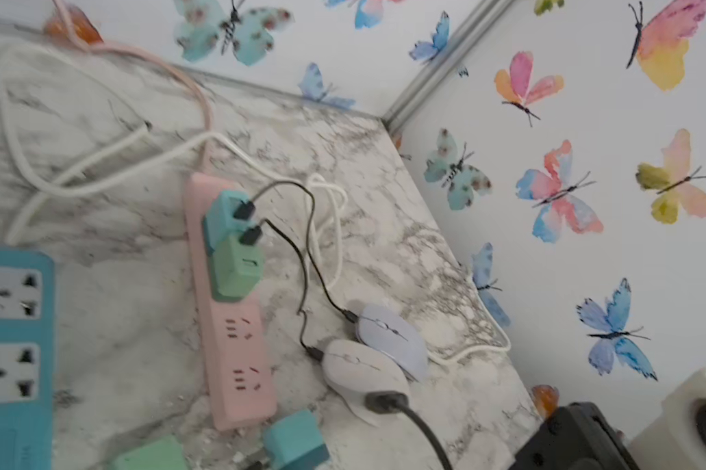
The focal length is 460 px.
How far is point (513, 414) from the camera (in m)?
0.661
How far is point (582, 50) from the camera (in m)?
0.715
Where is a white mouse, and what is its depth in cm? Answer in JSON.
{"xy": [359, 368], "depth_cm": 46.8}
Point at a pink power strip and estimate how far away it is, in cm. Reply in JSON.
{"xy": [240, 385], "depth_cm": 36.8}
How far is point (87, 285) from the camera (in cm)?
35.3
